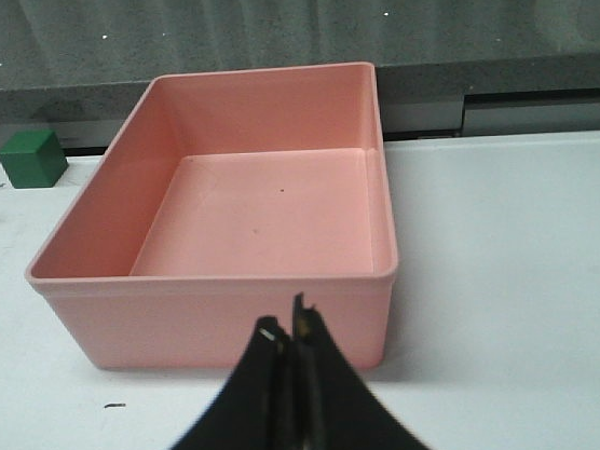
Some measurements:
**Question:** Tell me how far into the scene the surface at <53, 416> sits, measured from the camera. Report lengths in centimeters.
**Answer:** 37.7 centimeters

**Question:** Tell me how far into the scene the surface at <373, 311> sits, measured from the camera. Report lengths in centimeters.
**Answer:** 33.9 centimeters

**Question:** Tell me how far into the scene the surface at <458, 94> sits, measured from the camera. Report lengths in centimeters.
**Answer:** 58.3 centimeters

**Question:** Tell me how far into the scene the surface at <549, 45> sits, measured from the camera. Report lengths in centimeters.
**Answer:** 56.8 centimeters

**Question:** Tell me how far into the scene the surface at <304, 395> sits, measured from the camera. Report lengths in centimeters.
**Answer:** 8.8 centimeters

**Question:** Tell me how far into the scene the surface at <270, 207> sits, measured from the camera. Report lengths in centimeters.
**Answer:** 53.9 centimeters

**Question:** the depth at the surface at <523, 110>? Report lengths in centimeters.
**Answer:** 60.1 centimeters

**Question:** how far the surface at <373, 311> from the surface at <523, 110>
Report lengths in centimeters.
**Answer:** 37.8 centimeters

